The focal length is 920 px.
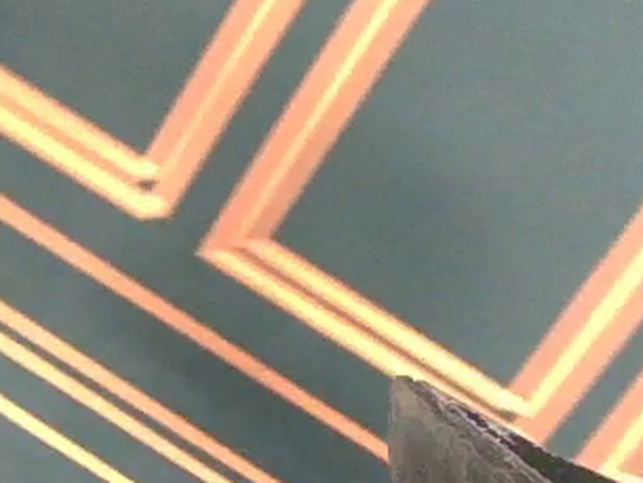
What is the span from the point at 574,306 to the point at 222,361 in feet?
0.241

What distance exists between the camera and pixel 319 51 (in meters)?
0.191

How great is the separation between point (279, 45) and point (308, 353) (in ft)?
0.213

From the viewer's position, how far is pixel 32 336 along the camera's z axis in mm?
198

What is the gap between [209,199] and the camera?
194 mm

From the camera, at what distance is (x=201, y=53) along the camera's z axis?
0.190 metres

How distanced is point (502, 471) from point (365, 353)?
0.094 meters

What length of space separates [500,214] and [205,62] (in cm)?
6.8

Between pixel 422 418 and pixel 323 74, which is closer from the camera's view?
pixel 422 418

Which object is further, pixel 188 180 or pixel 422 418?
pixel 188 180

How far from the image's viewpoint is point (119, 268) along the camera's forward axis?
0.196 m

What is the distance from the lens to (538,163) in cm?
19.5

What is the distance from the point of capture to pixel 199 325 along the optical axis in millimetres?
198

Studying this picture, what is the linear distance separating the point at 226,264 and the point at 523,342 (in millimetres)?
64

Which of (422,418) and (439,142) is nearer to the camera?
(422,418)

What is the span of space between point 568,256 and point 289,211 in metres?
0.057

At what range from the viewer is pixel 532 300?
0.199 metres

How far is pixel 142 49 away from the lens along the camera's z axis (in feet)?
0.622

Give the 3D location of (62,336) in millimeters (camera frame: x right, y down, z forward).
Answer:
(-58, 21, 198)

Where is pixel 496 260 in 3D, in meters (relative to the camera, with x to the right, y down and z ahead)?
(0.035, 0.004, 0.197)

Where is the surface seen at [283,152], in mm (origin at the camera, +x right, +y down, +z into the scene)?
(-9, -18, 193)
